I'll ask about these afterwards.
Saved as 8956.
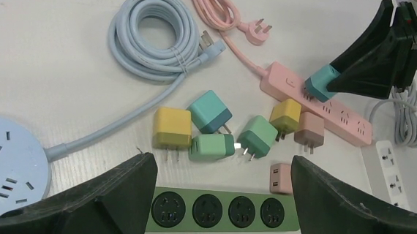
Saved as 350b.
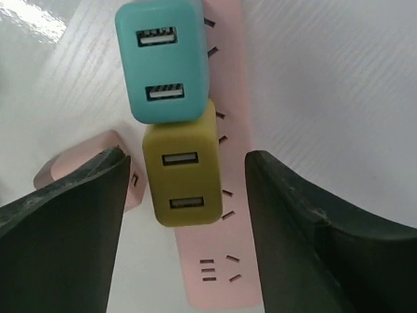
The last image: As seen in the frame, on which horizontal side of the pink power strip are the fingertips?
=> left
